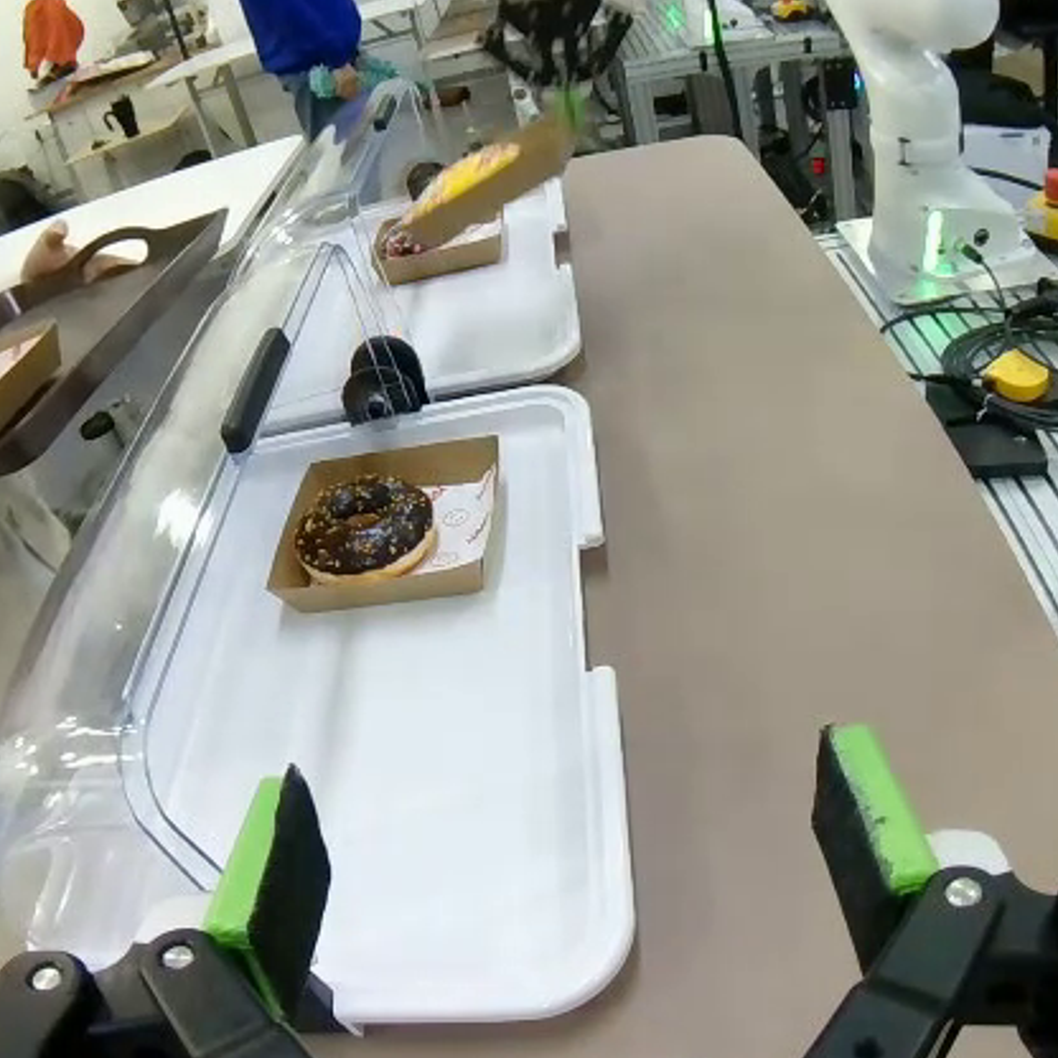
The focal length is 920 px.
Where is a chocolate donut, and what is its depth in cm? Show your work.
Position in the image: (367, 527)
Edges: (297, 534), (434, 523)
Span in pixels = √((434 − 297)² + (534 − 523)²) = 137 px
Real span ≈ 9.1 cm
Depth = focal length × real span ÷ span in pixels = 920 × 9.1 ÷ 137 = 61.1 cm
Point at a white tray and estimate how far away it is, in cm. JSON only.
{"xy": [446, 728], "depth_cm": 48.3}
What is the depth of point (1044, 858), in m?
0.341
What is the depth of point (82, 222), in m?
1.628
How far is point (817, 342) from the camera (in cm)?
69.2
